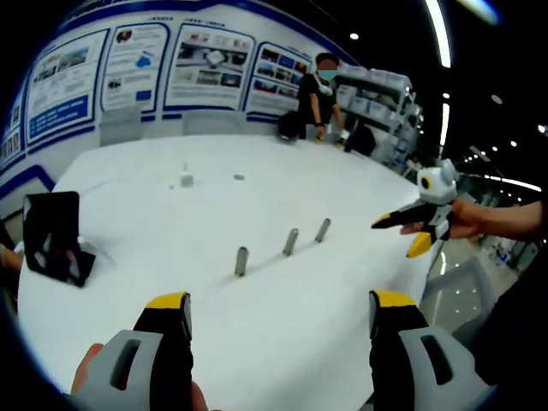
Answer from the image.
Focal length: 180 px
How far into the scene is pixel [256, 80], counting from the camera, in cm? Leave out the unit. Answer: 187.0
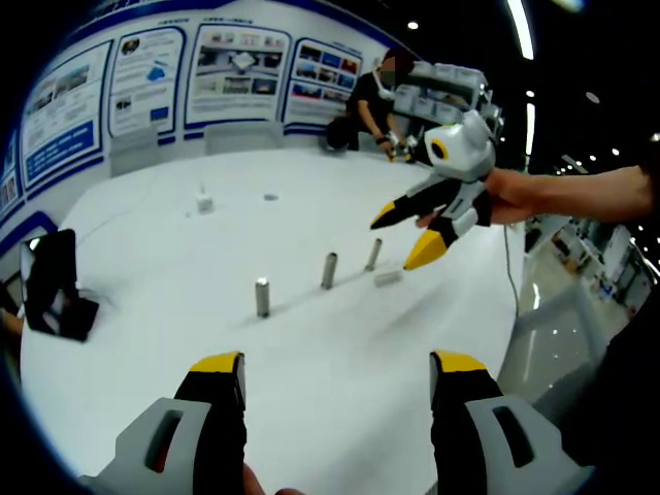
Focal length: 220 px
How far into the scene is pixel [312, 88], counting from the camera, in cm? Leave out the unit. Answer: 188.6
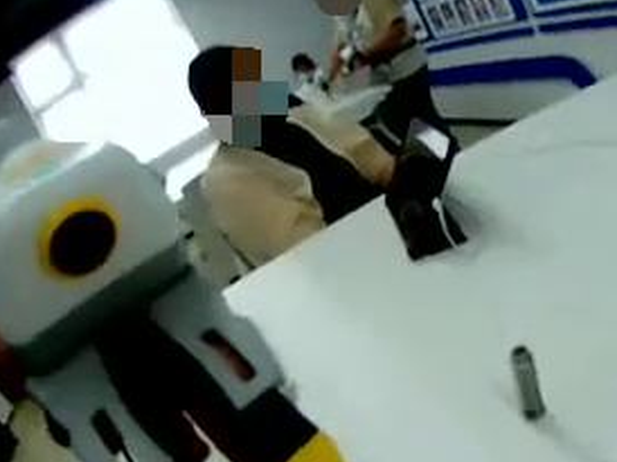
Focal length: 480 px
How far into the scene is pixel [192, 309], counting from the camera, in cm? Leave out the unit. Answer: 16.7
